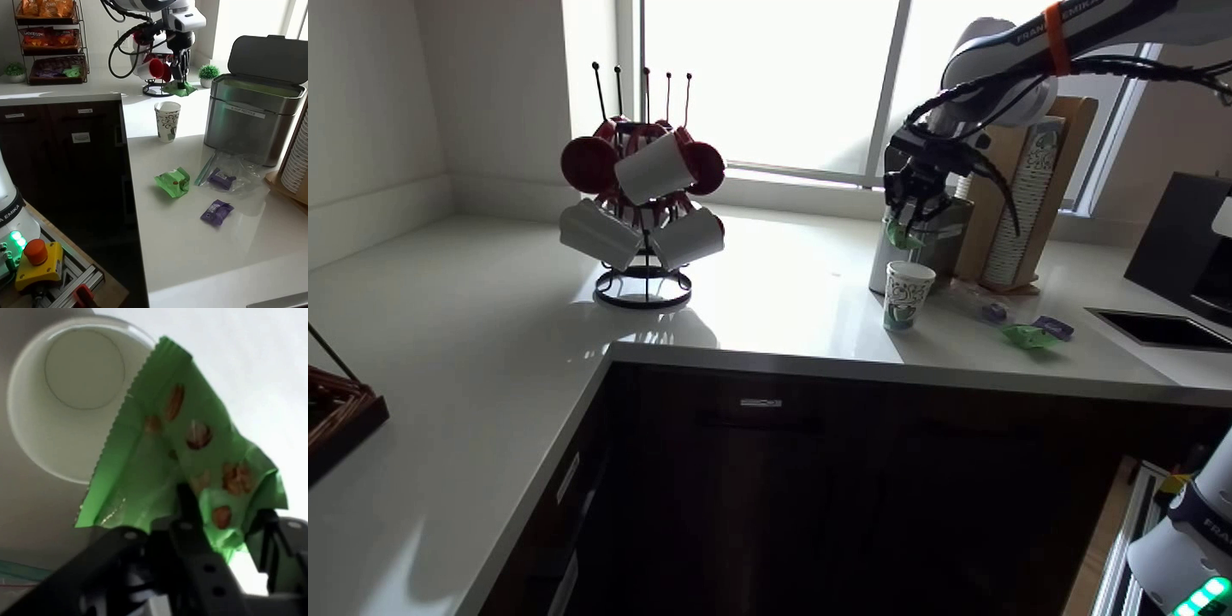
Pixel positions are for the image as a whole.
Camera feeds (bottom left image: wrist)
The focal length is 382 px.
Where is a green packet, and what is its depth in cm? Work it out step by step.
Location: (147, 467)
Edges: (111, 428), (286, 497)
Apparent size = sqrt((286 - 111)^2 + (497 - 428)^2) = 188 px
Real size: about 7.8 cm
Depth = focal length * real size / apparent size = 382 * 7.8 / 188 = 15.8 cm
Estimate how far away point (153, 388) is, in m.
0.162
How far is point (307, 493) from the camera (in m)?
0.405
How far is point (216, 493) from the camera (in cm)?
15.0
